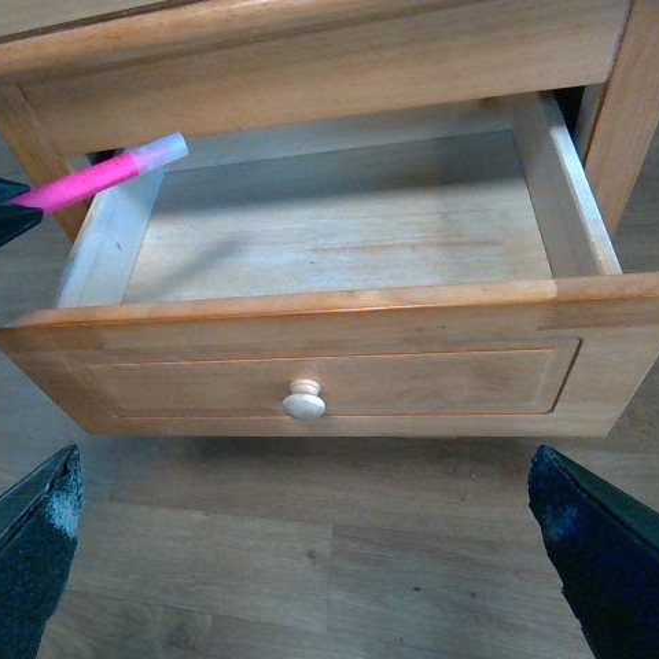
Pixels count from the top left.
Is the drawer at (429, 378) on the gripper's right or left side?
right

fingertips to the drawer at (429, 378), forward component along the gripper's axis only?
Roughly 17.8 centimetres ahead of the tips.

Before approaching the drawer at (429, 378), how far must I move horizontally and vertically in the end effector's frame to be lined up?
Go 9.1 centimetres right and 10.4 centimetres down.

